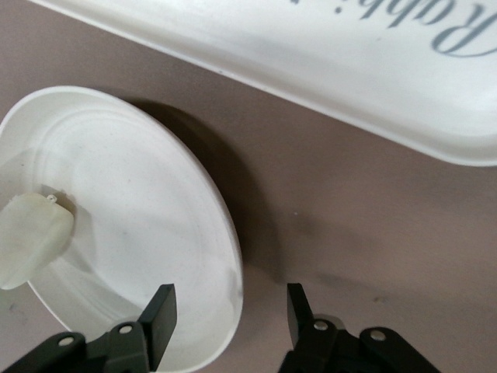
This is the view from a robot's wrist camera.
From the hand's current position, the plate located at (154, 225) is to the left.
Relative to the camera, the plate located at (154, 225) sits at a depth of 19.8 centimeters.
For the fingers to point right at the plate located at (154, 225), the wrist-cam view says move up.
